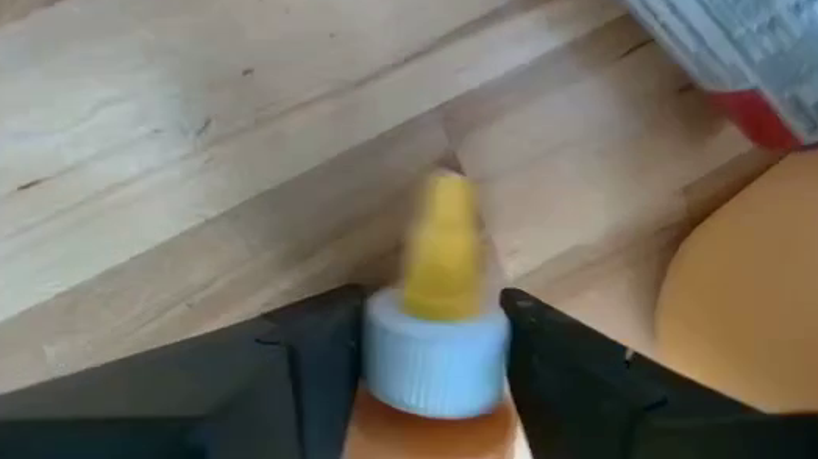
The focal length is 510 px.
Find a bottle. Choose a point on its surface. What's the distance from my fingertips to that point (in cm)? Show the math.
Where the fingertips would meet: pixel (439, 306), depth ≈ 10.9 cm
Bottle: pixel (430, 448), depth ≈ 8.5 cm
Forward = object depth − fingertip depth = 8.5 − 10.9 = -2.4 cm
Right of the fingertips ≈ -0.4 cm
Down from the fingertips ≈ 2.0 cm
Straight-line distance = √(forward² + right² + down²) = √((-2.4)² + (-0.4)² + 2.0²) = 3.1 cm
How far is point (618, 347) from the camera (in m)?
0.077
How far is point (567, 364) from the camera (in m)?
0.074
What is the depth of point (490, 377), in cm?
8.8
